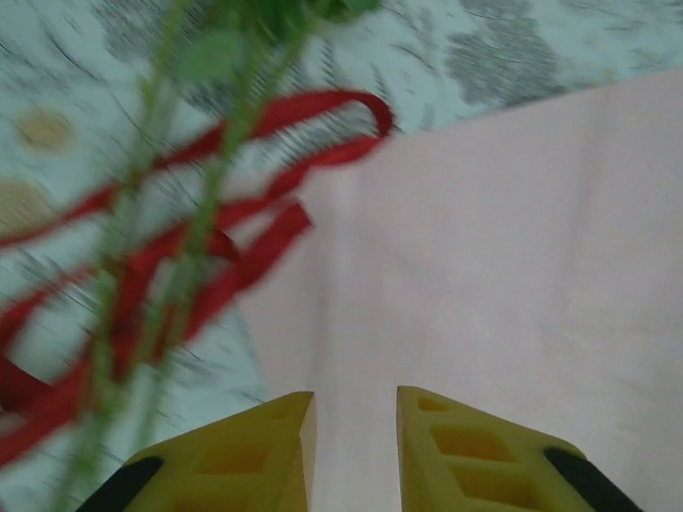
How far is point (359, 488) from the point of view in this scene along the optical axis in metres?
0.255

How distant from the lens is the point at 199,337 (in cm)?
21.9

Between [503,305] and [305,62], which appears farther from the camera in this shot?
[503,305]

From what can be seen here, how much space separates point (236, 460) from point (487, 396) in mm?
249

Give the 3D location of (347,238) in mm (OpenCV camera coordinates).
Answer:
(1, -11, 246)

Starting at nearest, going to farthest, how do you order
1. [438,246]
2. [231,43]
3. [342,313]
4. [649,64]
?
[231,43] → [342,313] → [438,246] → [649,64]

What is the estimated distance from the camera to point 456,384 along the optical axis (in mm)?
277

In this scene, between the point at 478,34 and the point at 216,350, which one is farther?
the point at 478,34

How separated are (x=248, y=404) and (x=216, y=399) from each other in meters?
0.018

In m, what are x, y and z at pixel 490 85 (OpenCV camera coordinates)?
(0.097, -0.115, 0.277)

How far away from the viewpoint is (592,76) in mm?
308

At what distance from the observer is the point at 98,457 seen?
0.672 ft

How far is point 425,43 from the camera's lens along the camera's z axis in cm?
25.9

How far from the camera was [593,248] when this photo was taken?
315mm

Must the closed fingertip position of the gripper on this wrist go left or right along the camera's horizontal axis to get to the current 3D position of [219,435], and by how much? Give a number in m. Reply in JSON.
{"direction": "left", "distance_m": 0.024}

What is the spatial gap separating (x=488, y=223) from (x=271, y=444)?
0.244m

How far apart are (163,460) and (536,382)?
11.67 inches

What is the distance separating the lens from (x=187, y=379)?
0.715ft

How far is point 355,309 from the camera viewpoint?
0.250 m

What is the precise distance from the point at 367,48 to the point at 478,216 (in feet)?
0.416

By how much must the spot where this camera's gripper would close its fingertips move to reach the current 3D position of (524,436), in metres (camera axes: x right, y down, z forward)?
(0.028, -0.005, -0.026)

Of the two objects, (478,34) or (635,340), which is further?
(635,340)

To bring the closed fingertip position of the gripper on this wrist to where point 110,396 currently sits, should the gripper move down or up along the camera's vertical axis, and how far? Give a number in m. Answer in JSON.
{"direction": "down", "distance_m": 0.035}

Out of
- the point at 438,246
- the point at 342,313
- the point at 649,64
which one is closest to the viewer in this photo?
the point at 342,313

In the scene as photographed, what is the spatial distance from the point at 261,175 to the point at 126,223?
7.3 centimetres

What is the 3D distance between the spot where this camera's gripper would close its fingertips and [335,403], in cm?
16.3

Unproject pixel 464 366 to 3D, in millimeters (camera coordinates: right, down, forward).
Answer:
(80, 74, 279)
